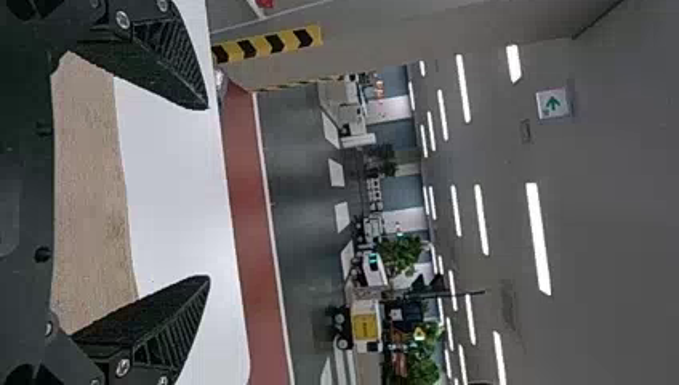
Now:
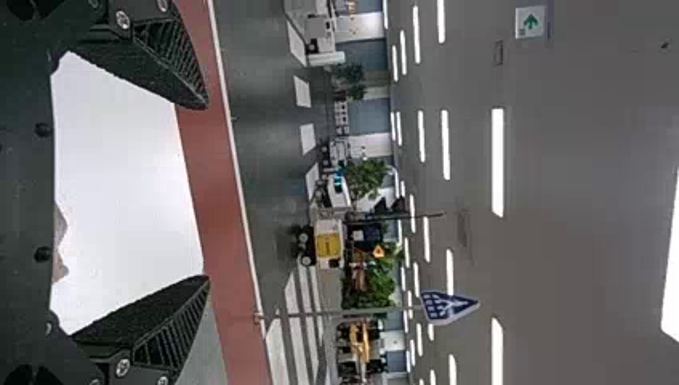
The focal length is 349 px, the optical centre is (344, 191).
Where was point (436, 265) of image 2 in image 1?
[483, 349]
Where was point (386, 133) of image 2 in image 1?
[420, 208]
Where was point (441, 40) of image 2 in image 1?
[467, 120]
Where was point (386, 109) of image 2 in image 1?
[418, 184]
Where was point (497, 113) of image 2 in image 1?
[531, 187]
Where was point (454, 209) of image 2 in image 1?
[497, 286]
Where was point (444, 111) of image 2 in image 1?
[477, 186]
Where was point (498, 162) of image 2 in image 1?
[539, 237]
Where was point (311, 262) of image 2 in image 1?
[348, 345]
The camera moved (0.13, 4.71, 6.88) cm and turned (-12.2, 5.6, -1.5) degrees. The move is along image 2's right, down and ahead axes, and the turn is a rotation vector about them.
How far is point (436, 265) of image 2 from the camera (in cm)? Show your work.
Match in image 1: (483, 349)
Lens distortion: small
With the camera's turn undone = (483, 349) rotated by (12.2, -5.6, 1.5) degrees = (434, 265)
Parallax in x = 434 - 436 = -2 px, too small to triangulate
Depth by eye ~ 776.5 cm
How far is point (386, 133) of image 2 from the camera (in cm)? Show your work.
Match in image 1: (420, 208)
Lens distortion: small
With the camera's turn undone = (420, 208) rotated by (12.2, -5.6, 1.5) degrees = (386, 135)
Parallax in y = 135 - 133 = 2 px, too small to triangulate
Depth by eye ~ 1408.0 cm
